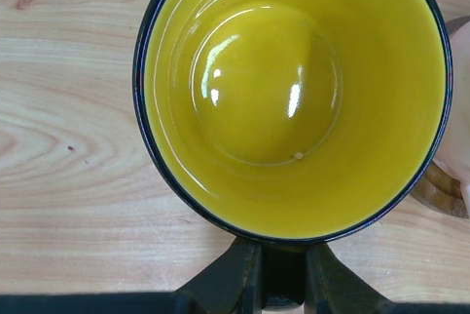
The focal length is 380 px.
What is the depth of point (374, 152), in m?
0.123
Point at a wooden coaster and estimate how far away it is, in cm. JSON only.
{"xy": [438, 191], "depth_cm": 20.4}
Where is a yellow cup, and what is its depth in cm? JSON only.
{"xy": [293, 75], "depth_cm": 13.9}
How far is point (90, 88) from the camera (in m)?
0.181
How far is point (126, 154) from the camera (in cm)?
18.7
